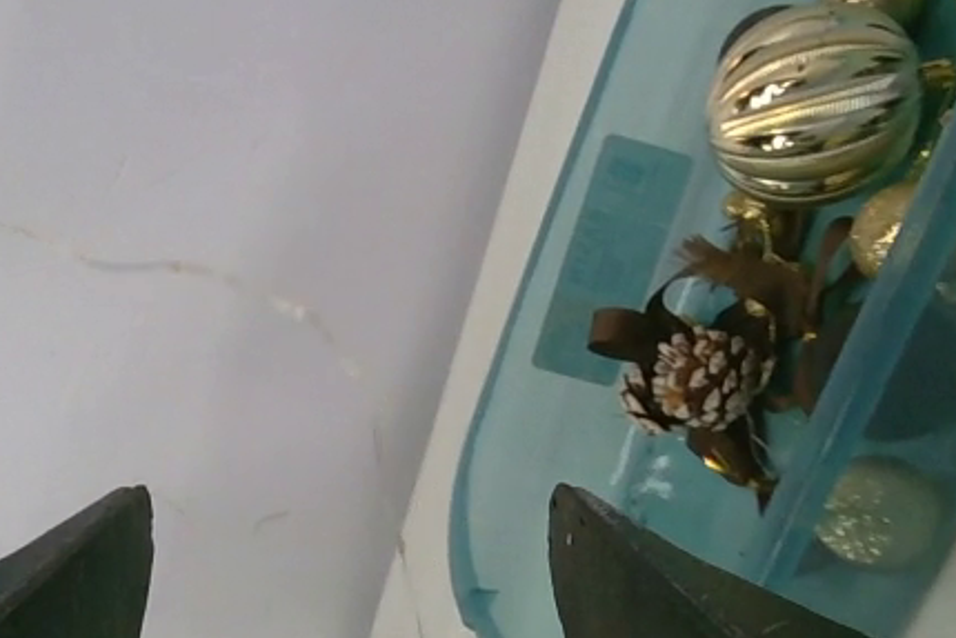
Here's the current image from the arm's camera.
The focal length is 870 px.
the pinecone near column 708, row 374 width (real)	44 millimeters
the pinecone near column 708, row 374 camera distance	368 millimeters
